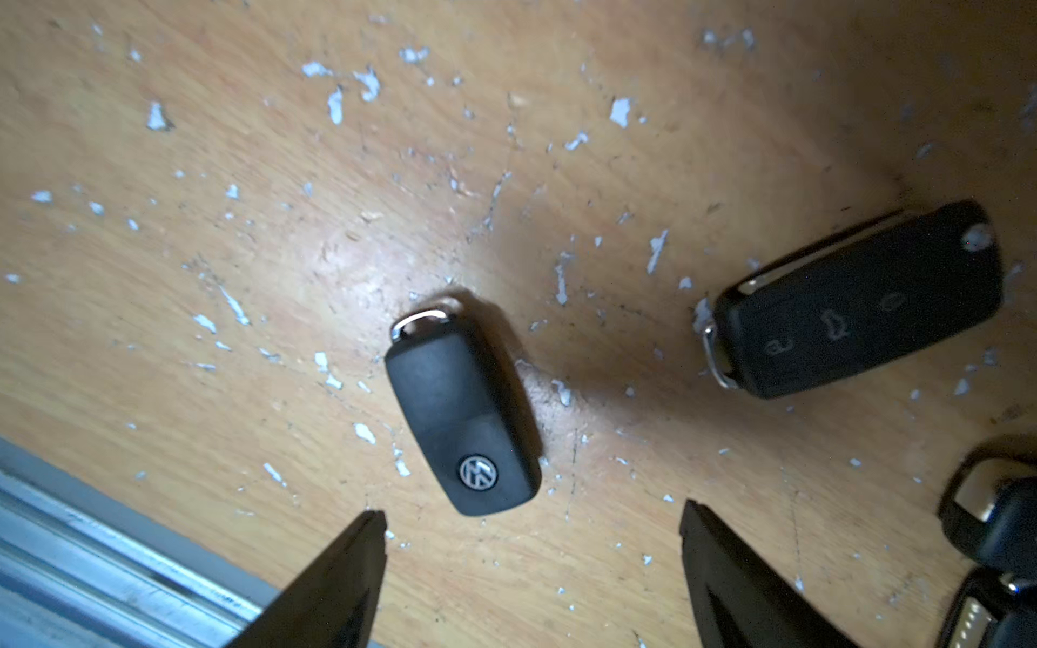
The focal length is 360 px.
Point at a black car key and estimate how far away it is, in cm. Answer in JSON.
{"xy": [898, 282], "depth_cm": 9.0}
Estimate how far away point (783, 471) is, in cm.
12.5
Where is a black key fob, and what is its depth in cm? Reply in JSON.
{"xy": [459, 401], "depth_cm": 11.1}
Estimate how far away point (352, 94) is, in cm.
10.4
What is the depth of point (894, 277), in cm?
9.0
